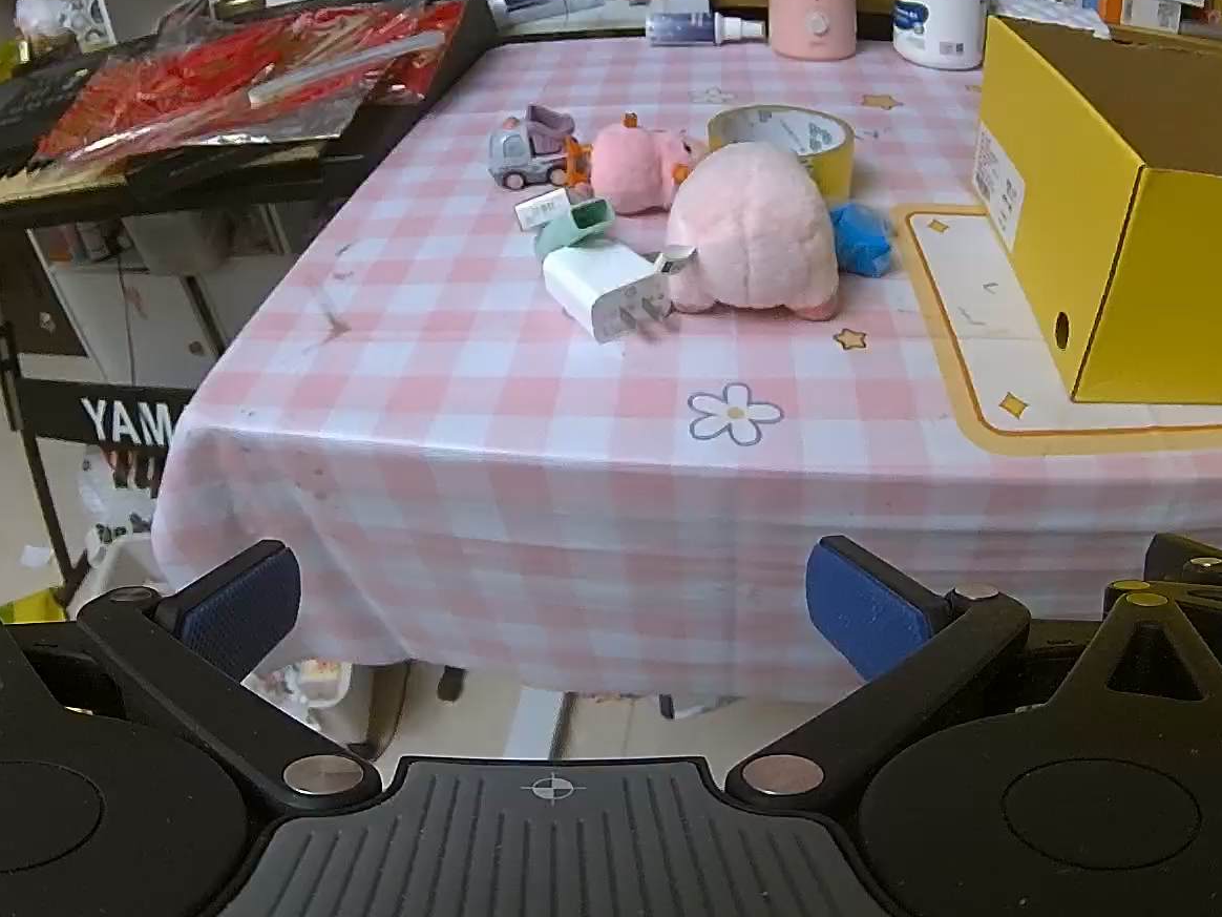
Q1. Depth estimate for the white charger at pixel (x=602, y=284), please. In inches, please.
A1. Estimated at 14.4 in.

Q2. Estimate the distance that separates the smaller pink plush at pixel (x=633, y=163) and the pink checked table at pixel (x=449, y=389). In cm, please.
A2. Roughly 17.6 cm in a straight line.

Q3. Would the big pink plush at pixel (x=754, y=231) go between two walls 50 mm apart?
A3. nope

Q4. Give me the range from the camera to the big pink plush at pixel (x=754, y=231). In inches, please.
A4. That's 13.0 in.

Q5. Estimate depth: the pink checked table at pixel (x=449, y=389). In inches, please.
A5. It's roughly 14.3 in from the lens.

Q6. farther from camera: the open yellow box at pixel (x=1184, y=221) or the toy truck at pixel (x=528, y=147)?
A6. The toy truck is more distant.

